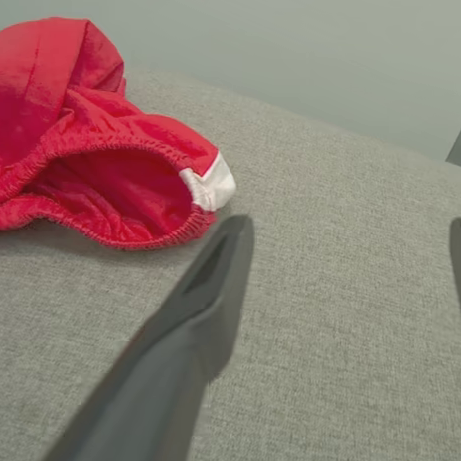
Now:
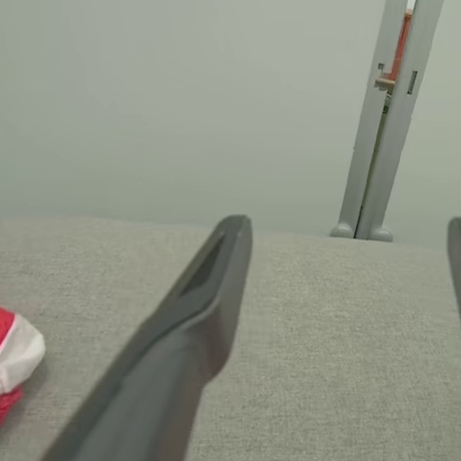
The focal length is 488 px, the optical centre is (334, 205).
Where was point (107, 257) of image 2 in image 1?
[266, 130]
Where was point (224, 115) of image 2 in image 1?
[362, 28]
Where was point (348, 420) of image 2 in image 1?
out of view
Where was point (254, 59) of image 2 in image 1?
out of view
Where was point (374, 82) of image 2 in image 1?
out of view
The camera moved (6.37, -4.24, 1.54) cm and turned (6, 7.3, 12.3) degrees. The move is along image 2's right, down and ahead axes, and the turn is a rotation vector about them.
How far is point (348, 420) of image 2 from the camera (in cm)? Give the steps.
In image 1: out of view, so can't triangulate
Estimated depth ~ 27.2 cm
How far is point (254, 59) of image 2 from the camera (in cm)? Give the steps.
In image 1: out of view, so can't triangulate
Estimated depth ~ 67.8 cm
